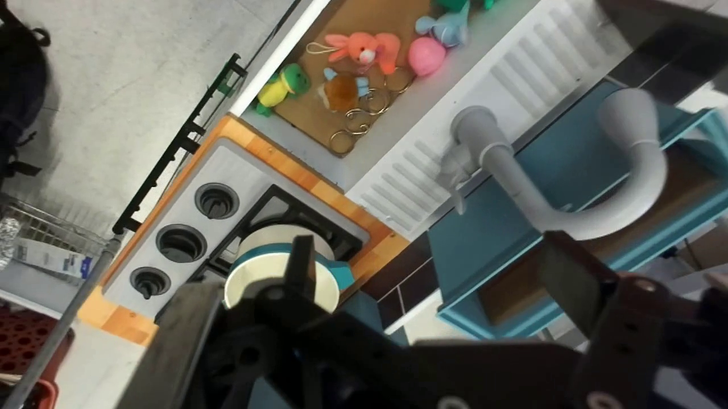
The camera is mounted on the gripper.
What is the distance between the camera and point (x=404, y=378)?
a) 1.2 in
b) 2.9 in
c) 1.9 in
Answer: b
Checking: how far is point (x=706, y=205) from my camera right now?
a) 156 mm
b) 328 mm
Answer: b
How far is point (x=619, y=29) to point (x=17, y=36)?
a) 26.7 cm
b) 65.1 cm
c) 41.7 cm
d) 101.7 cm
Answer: d
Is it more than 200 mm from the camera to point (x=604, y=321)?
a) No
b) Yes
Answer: a
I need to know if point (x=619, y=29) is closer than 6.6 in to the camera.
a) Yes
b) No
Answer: b
